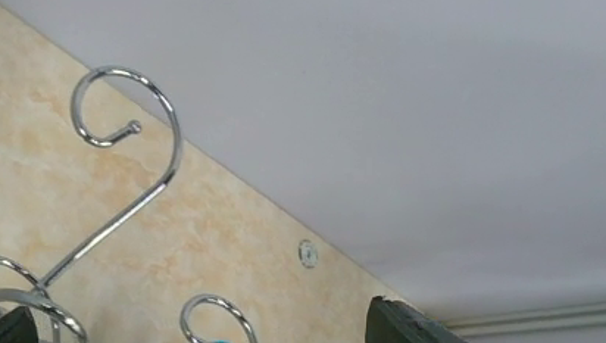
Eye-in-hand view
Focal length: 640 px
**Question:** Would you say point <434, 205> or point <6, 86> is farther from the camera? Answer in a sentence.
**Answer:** That would be point <434, 205>.

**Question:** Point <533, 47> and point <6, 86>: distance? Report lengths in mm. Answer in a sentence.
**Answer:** They're about 489 mm apart.

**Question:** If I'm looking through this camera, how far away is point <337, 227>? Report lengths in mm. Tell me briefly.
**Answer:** 927 mm, roughly.

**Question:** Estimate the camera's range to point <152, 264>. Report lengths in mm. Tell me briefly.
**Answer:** Estimated at 676 mm.

